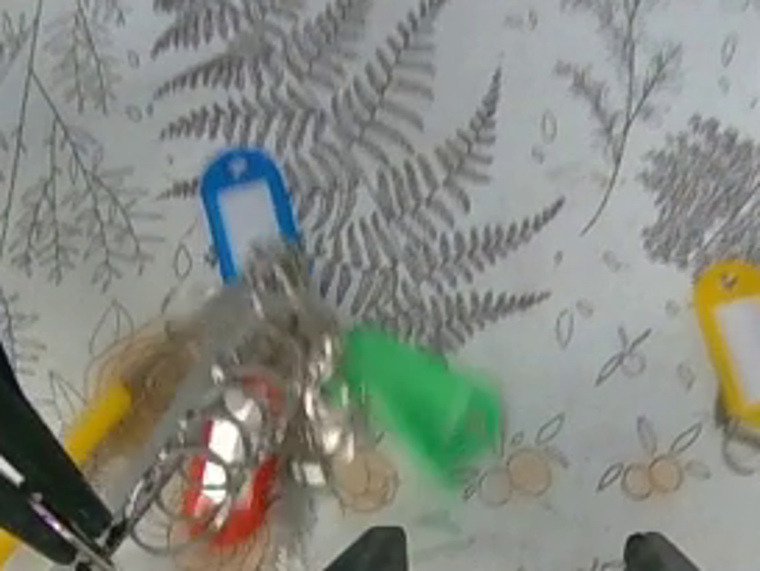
Query: Suppose the green tag located at (421, 402) is to be moved into the yellow tag located at (750, 343)'s column of the photo. Is the needed shift toward the right?
Result: yes
Query: If this photo were flipped horizontally, which side would the yellow tag located at (750, 343) be on, left or right?
Result: left
